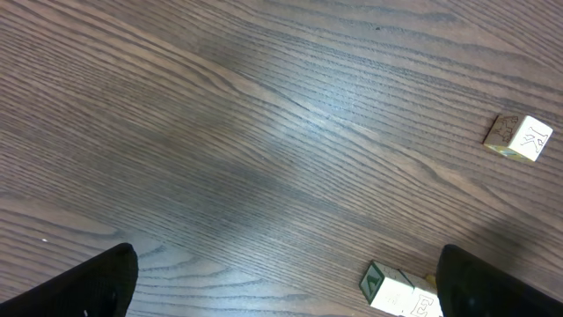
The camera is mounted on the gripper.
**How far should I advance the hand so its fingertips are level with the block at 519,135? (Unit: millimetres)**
~150 mm

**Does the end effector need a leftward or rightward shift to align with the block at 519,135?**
Right

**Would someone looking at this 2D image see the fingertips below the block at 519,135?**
Yes

